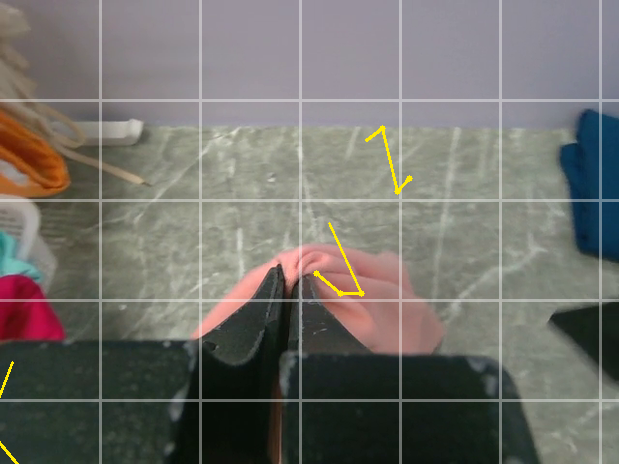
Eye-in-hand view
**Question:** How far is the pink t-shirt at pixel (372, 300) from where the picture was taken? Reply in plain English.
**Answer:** 0.154 m.

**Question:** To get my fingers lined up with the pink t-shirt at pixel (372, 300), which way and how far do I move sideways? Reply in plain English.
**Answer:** Approximately 0.032 m right.

